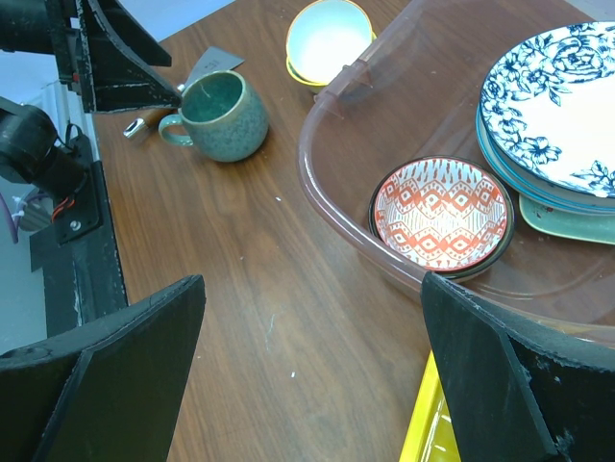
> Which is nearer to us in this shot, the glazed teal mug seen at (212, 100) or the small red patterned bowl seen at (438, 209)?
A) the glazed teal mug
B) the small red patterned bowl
B
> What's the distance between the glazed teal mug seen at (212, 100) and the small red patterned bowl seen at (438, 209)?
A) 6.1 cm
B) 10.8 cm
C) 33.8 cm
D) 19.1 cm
C
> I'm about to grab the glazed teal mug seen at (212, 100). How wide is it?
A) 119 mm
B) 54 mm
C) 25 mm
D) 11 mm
A
